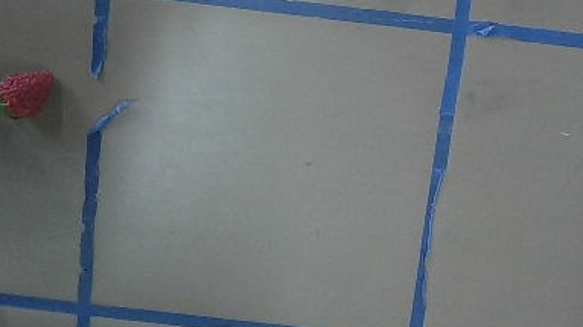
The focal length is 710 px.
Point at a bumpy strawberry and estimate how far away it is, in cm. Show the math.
Location: (25, 90)
Edges: (24, 72), (28, 116)
Apparent size = √((28 − 24)² + (116 − 72)²) = 44 px
Actual size ≈ 2.9 cm
Depth = focal length × actual size ÷ apparent size = 710 × 2.9 ÷ 44 = 46.8 cm
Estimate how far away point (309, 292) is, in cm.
51.5
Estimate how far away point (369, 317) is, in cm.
51.8
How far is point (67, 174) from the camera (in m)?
0.500
